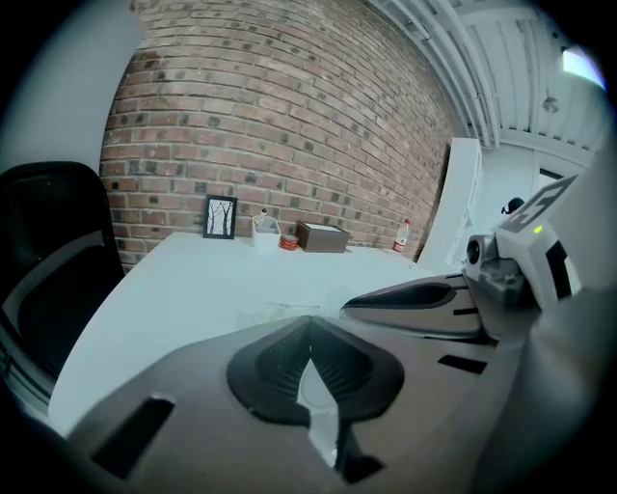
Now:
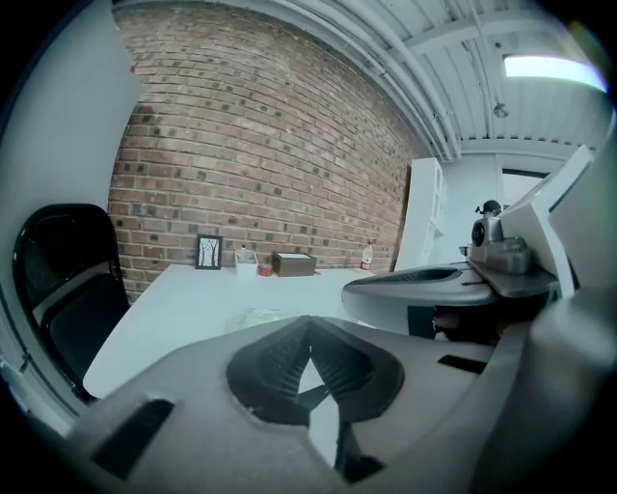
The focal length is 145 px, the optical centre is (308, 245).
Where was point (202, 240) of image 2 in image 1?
[212, 202]
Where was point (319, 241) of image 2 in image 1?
[351, 213]
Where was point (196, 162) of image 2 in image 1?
[207, 106]
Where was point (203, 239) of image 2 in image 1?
[214, 201]
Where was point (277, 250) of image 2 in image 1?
[302, 219]
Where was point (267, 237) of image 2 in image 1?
[292, 203]
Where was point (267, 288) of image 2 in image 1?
[290, 264]
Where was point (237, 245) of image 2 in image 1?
[255, 210]
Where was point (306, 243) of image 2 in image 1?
[336, 214]
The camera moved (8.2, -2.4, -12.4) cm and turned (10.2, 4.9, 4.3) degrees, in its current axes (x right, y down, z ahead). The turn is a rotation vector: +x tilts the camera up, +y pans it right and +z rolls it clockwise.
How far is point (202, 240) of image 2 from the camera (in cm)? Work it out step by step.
Match in image 1: (212, 202)
Lens distortion: too large to triangulate
Depth by eye ≈ 55.2 cm
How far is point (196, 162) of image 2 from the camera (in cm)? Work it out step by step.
Match in image 1: (207, 106)
Lens distortion: too large to triangulate
Depth by eye ≈ 48.1 cm
